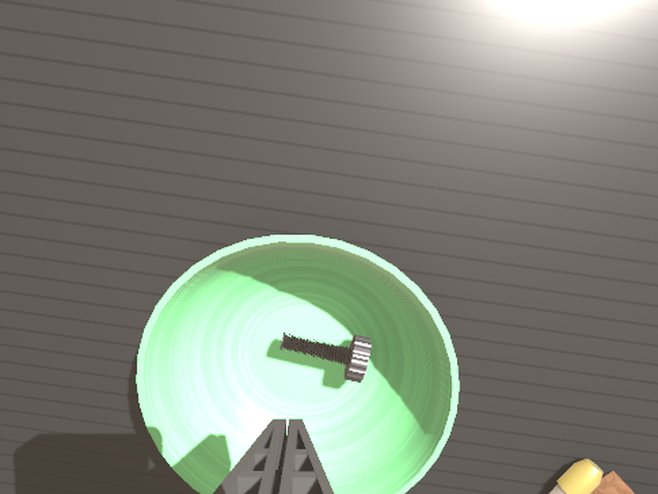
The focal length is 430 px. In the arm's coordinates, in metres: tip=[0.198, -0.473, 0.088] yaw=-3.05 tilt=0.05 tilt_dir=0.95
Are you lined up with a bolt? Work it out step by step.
Bolt: at (335, 353)
Going straight down, the gripper lands at: (305, 349)
Gap right in the picture: about 0.015 m
Gap up in the picture: about -0.002 m
Picture right, in the arm's axes = (cos(yaw), sin(yaw)) = (cos(-3.05), sin(-3.05)) = (-0.996, -0.091)
Picture up, in the arm's axes = (-sin(yaw), cos(yaw)) = (0.091, -0.996)
Move = gap right * picture right + gap up * picture up = 0.015 * (-0.996, -0.091) + (-0.002) * (0.091, -0.996) = (-0.015, 0.001) m
Goal = tip + move = (0.198, -0.473) + (-0.015, 0.001) = (0.183, -0.472) m
Length of the move = sqrt((-0.015)^2 + 0.001^2) = 0.015 m
Lined up (within 0.02 m)? 0.015 < 0.02, so yes
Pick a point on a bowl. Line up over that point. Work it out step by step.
Bowl: at (246, 379)
Going straight down, the gripper lands at: (305, 349)
Gap right in the picture: about -0.035 m
Gap up in the picture: about -0.026 m
Picture right, in the arm's axes = (cos(yaw), sin(yaw)) = (cos(-3.05), sin(-3.05)) = (-0.996, -0.091)
Picture up, in the arm's axes = (-sin(yaw), cos(yaw)) = (0.091, -0.996)
Move = gap right * picture right + gap up * picture up = -0.035 * (-0.996, -0.091) + (-0.026) * (0.091, -0.996) = (0.032, 0.029) m
Goal = tip + move = (0.198, -0.473) + (0.032, 0.029) = (0.230, -0.444) m
Length of the move = sqrt(0.032^2 + 0.029^2) = 0.043 m
Lined up before the move (within 0.02 m)? 0.043 >= 0.02, so no
